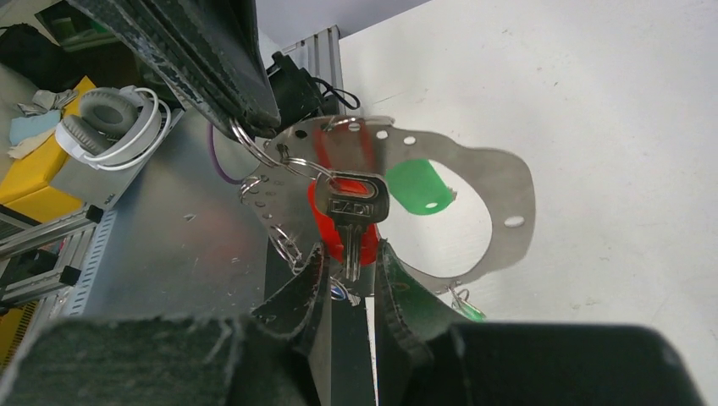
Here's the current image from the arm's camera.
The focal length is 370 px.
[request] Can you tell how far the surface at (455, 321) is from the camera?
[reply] 7.6 cm
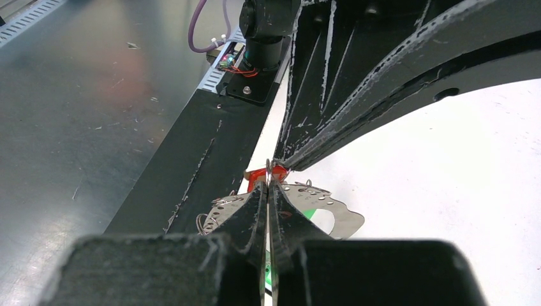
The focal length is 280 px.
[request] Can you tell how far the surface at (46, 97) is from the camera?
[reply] 40.8 cm
